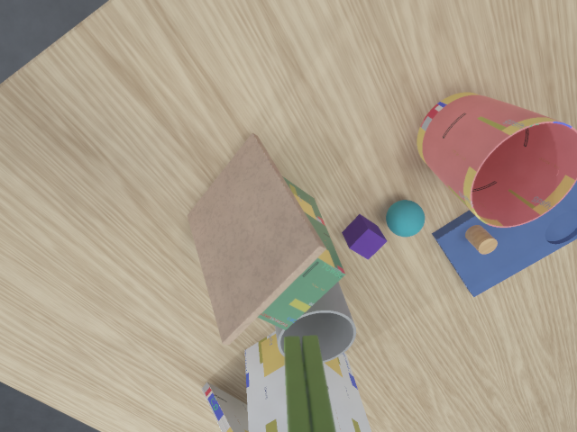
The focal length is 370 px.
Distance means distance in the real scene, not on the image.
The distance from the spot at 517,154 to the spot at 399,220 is 5 inches.
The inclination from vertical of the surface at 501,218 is 1°.
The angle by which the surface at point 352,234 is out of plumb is 0°.
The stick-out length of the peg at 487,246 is 1 inch.
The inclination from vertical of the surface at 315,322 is 0°.
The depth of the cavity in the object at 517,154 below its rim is 4 inches.
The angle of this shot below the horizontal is 57°.
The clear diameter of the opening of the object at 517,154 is 3 inches.
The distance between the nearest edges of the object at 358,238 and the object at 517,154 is 3 inches.
